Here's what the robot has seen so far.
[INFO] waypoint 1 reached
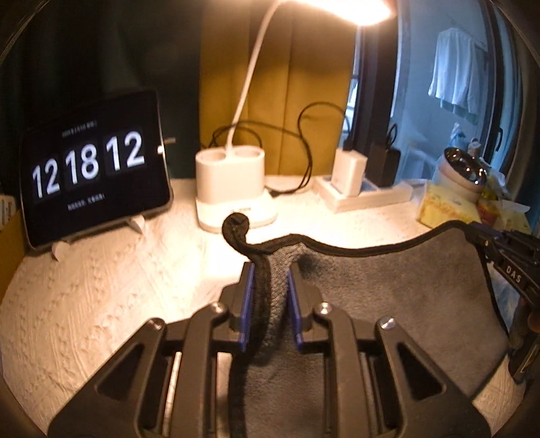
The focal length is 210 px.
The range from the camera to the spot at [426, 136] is 169.8 centimeters.
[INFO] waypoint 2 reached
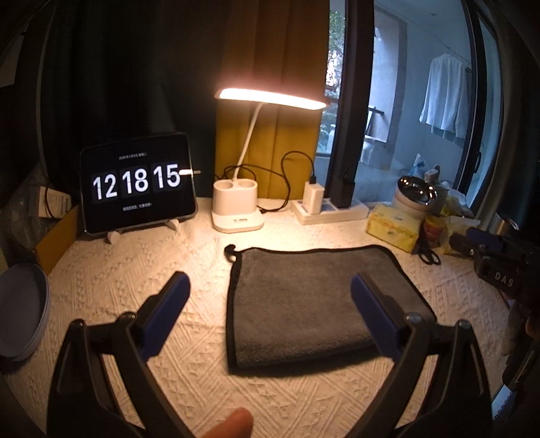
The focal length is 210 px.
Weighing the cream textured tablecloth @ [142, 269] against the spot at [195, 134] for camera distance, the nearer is the cream textured tablecloth @ [142, 269].
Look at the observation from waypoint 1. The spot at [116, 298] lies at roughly 14.5 centimeters from the camera.
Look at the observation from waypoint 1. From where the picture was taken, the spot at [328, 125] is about 28.6 centimeters away.
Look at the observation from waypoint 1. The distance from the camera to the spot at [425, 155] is 168.8 centimeters.
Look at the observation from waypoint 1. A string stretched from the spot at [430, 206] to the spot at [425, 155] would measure 215.8 centimeters.
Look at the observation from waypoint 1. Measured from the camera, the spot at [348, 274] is 13.5 centimeters away.
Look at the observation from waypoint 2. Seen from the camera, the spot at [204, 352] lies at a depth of 18.7 centimeters.
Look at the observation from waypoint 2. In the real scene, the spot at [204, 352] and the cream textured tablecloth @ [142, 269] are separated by 17.3 centimeters, point to point.
